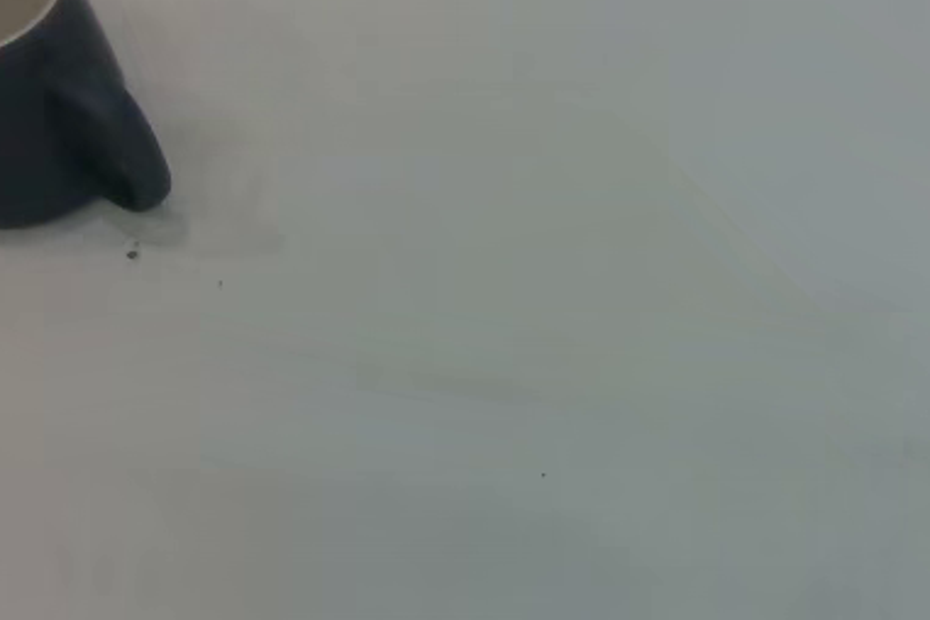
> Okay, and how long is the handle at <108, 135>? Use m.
About 0.059 m.
